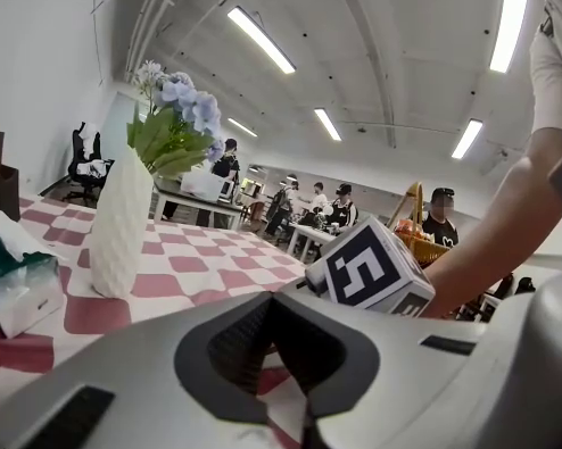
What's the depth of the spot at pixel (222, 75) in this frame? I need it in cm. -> 319.1
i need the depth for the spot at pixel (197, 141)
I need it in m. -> 0.180
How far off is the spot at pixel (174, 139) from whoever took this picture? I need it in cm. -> 16.6
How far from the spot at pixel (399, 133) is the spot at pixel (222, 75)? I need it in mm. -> 4551
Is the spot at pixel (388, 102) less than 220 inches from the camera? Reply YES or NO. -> YES
